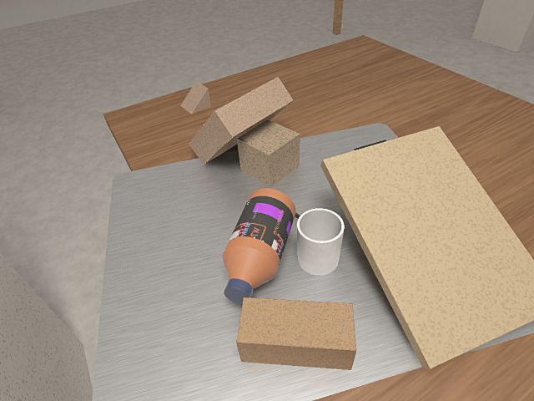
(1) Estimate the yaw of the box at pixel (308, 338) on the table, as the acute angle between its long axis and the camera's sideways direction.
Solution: 5°
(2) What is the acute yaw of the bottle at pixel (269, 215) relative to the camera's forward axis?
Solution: 19°
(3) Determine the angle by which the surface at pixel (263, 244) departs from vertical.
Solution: 61°
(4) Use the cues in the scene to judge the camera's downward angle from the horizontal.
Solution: 44°
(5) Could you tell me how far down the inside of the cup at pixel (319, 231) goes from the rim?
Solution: 58 mm
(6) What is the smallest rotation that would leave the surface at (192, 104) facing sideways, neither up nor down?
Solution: 50°
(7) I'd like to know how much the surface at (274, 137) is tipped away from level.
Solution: 0°
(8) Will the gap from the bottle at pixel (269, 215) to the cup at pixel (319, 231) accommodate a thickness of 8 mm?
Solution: yes
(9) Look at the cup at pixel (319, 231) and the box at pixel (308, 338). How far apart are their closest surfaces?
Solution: 63 mm
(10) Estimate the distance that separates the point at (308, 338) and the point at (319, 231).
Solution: 158 mm
